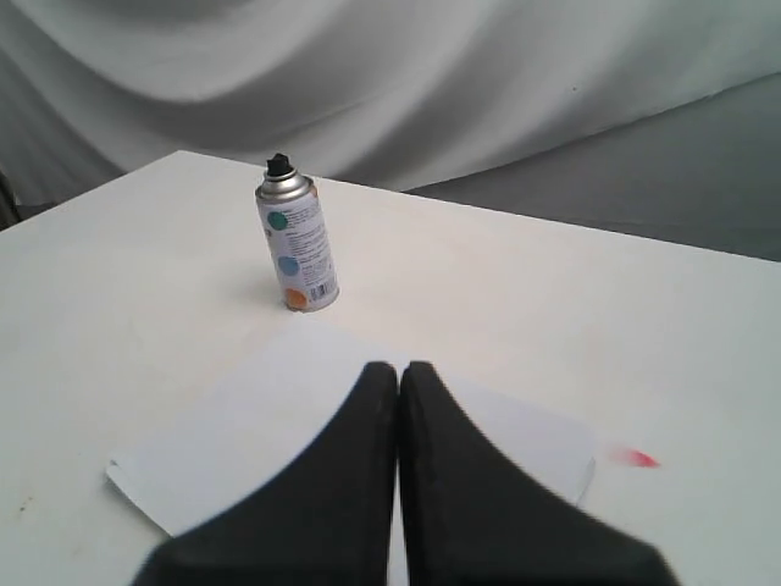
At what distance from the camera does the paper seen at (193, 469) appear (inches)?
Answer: 18.2 inches
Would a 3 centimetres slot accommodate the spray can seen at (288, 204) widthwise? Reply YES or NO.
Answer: NO
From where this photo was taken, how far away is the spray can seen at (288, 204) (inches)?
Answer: 22.1 inches
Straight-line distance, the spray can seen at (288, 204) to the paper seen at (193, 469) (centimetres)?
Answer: 24.1 centimetres
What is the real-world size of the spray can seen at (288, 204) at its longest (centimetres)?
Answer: 16.1 centimetres
